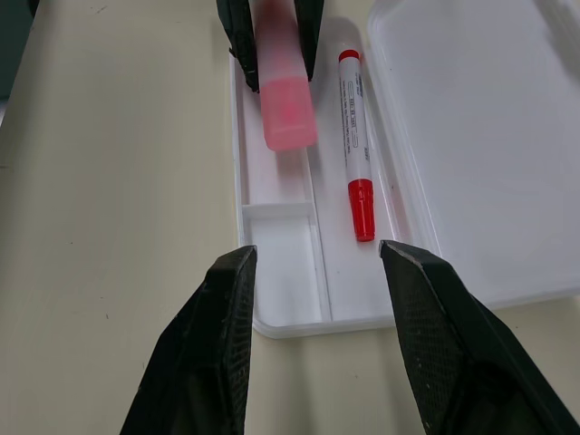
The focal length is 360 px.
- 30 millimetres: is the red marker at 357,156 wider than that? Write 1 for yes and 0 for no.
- 0
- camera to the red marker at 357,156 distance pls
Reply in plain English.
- Roughly 201 millimetres.
